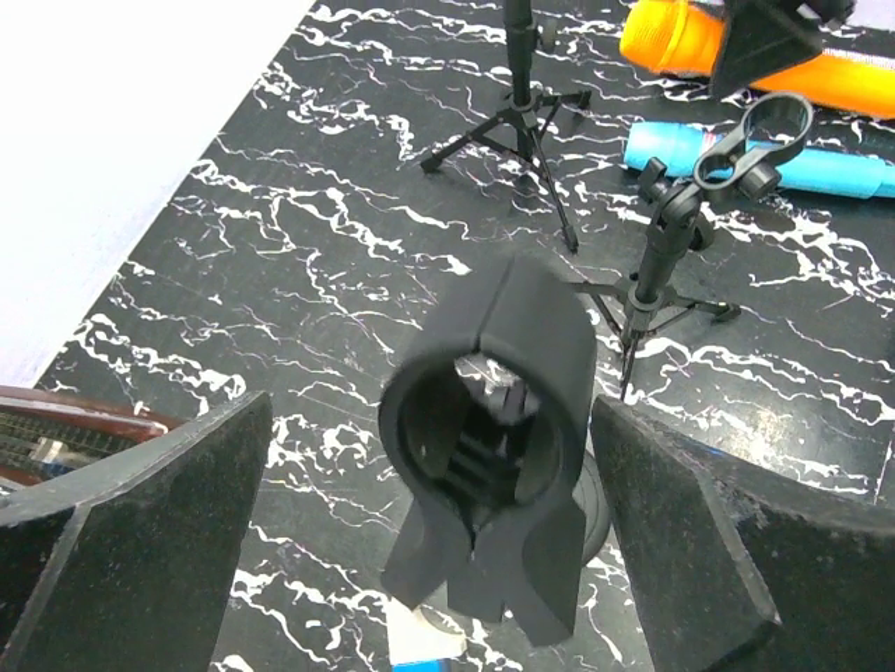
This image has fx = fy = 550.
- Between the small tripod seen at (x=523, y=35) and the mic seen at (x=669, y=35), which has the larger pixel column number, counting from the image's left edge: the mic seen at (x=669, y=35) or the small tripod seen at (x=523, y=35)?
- the mic
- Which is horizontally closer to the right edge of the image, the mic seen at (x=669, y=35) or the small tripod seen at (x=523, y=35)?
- the mic
